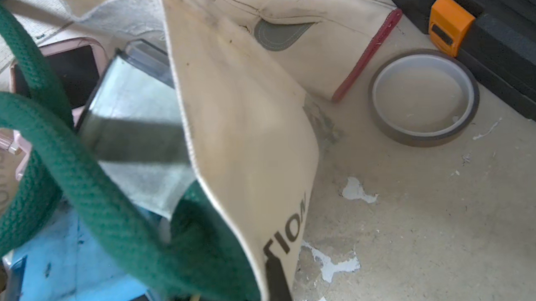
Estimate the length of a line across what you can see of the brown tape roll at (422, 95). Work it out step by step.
Actual span ≈ 9.3 cm
Opposite edges: (415, 51), (433, 146)
Span in pixels = √((433 − 415)² + (146 − 51)²) = 97 px
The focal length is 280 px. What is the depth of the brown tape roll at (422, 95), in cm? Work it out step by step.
Depth = focal length × actual span ÷ span in pixels = 280 × 9.3 ÷ 97 = 26.8 cm
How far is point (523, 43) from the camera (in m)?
0.207
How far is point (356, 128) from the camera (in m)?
0.288
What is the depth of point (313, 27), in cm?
35.2
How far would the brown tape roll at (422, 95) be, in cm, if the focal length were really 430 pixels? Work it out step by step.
Depth = focal length × actual span ÷ span in pixels = 430 × 9.3 ÷ 97 = 41.2 cm
